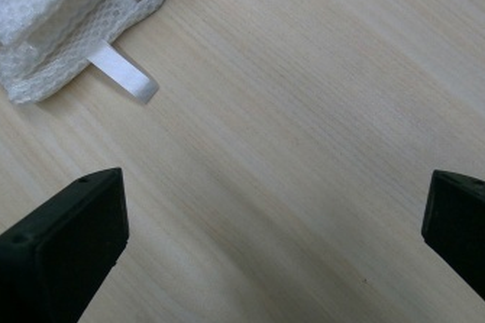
Between the small tag seen at (106,58) and the cloth, the nearer to the camera turns out to be the cloth.
